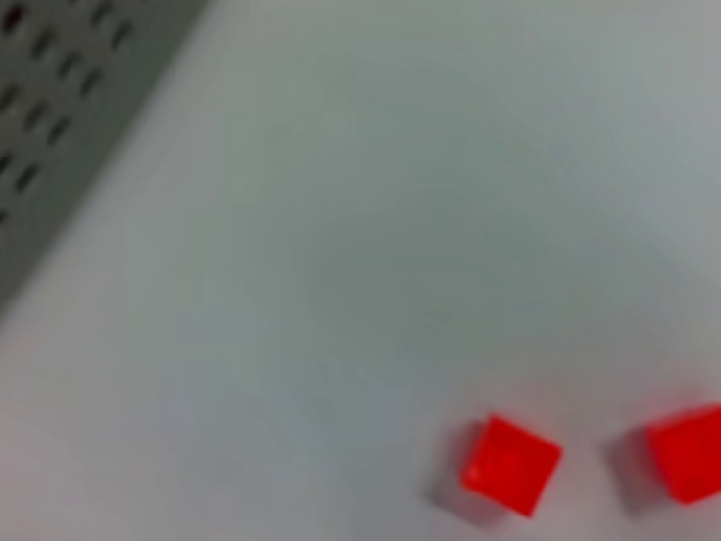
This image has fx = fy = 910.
Prompt: Work out how far the spot at [139, 224] is from the camera's viewpoint.
Response: 8.1 inches

Prompt: what depth is the spot at [591, 130] at
Response: 7.9 inches

Prompt: Checking: how far is the spot at [367, 334] from my camera right now?
Response: 7.9 inches

Prompt: depth from camera for the spot at [126, 106]
Response: 7.3 inches

Prompt: Straight-line distance, the spot at [715, 36] to the spot at [370, 468]?
Response: 4.7 inches

